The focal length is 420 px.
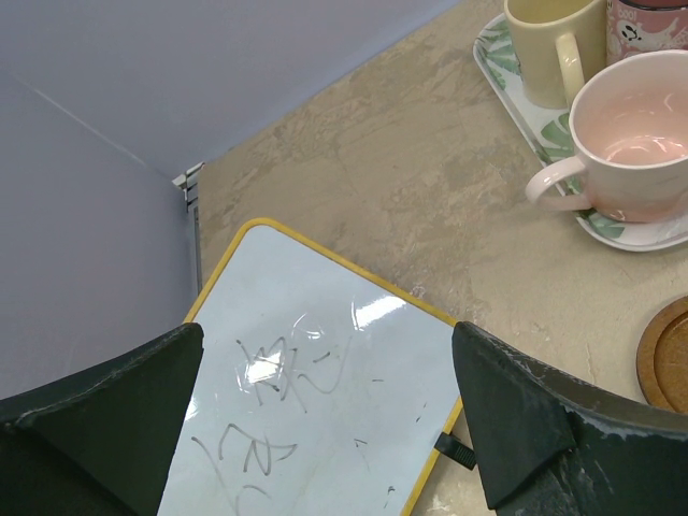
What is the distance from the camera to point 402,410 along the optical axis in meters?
0.305

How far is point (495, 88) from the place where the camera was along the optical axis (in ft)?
1.362

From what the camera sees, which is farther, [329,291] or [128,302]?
[128,302]

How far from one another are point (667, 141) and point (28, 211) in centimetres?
58.7

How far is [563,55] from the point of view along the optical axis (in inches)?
12.21

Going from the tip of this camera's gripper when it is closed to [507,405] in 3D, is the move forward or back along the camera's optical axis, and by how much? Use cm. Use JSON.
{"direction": "back", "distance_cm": 5.1}

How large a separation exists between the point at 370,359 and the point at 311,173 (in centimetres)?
28.3

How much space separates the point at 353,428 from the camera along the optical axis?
303 millimetres

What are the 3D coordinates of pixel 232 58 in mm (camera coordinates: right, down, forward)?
(-150, -261, 533)

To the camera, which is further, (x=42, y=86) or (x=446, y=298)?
(x=42, y=86)

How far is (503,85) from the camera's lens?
1.395 ft

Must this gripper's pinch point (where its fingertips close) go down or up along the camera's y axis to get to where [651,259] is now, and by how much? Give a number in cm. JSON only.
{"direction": "up", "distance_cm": 2.6}

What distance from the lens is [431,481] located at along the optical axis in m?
0.320

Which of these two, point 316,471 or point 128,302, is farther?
point 128,302

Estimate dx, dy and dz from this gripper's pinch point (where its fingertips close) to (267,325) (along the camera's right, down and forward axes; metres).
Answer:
(-0.053, 0.023, 0.164)

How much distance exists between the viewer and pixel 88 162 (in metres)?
0.529

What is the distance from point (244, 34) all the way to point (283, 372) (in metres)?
0.423

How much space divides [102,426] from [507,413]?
9.0cm

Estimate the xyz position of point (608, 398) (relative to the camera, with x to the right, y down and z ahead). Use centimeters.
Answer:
(5.1, 2.7, 8.1)

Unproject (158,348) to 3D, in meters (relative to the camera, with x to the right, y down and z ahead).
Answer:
(-0.052, 0.024, 0.114)

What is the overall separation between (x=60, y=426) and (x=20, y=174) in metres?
0.479

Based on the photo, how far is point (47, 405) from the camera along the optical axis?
7.6cm

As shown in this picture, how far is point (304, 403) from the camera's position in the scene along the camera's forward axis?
11.99 inches

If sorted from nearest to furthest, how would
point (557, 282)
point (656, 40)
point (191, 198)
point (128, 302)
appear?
point (656, 40), point (557, 282), point (128, 302), point (191, 198)

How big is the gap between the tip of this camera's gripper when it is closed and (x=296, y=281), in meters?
0.173

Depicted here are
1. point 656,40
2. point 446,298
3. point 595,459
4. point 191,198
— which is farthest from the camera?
point 191,198

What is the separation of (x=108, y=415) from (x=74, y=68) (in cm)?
56.0
